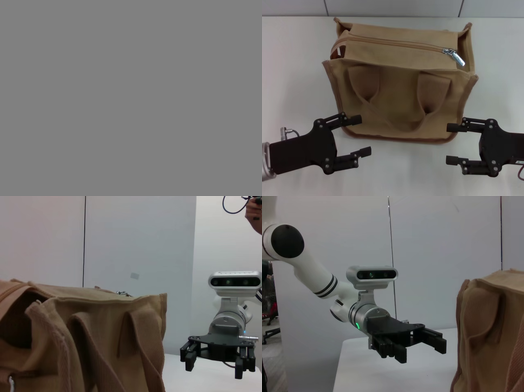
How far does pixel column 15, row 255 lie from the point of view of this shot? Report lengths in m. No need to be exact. It's roughly 0.63 meters from the lens.
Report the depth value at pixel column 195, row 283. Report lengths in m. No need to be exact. I'd estimate 1.65 meters.
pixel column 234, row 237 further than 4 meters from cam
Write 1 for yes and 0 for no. 0
